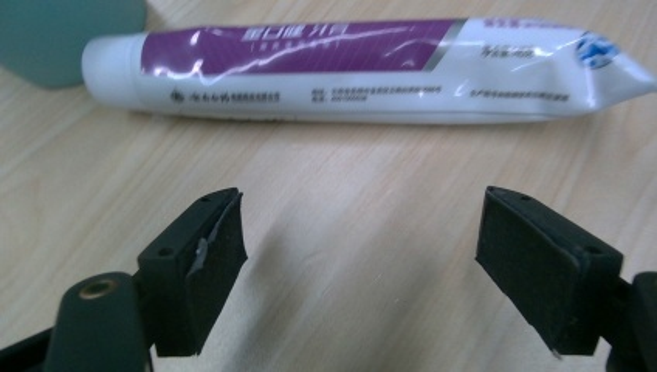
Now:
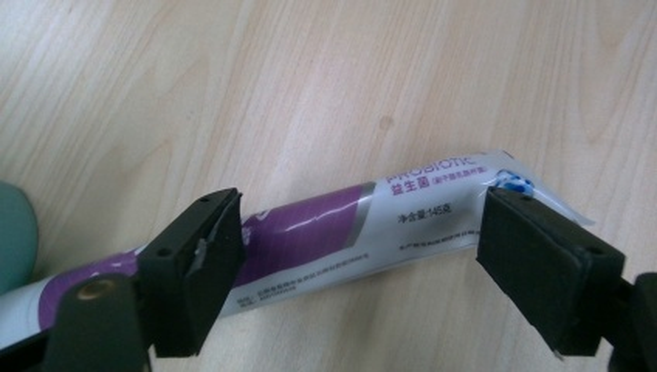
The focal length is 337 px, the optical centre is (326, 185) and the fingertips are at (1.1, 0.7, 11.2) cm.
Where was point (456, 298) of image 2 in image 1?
[506, 174]
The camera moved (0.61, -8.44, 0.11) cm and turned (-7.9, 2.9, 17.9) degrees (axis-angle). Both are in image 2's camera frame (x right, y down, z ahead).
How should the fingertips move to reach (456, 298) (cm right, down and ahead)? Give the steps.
Match in image 1: (506, 174)
Lens distortion: small
With the camera's turn undone = (506, 174) rotated by (7.9, -2.9, -17.9) degrees = (470, 76)
Parallax in y = 76 - 298 = -222 px
Pixels from centre = 76 - 185 = -109 px
Depth = (focal length · move down - pixels from centre · move ahead) / parallax = (337 · (-8.44) - (-109) · 0.11) / (-222) = (-2844.28 - (-11.99)) / (-222) = -2832.29 / (-222) = 12.8 cm
Right of the camera = (x - centre x) · depth / focal length = (456 - 326) · 12.8 / 337 = 4.9 cm
Down from the camera = (y - centre y) · depth / focal length = (298 - 185) · 12.8 / 337 = 4.3 cm
Offset = (right, down, depth) - fingertips = (4.9, 4.3, 12.8) - (1.1, 0.7, 11.2) = (3.8, 3.6, 1.6) cm
Is that point where the fingertips would close? no
